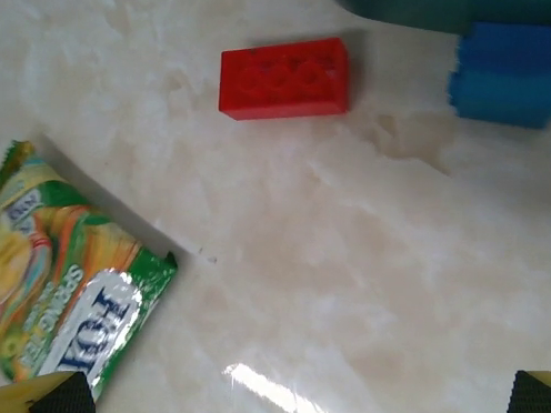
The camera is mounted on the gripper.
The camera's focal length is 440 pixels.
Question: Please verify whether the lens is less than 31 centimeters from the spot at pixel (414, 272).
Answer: yes

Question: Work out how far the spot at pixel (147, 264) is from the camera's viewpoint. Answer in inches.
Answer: About 9.7 inches from the camera.

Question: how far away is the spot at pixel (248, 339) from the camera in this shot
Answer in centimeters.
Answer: That's 23.7 centimeters.

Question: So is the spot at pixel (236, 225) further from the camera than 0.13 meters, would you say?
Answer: yes

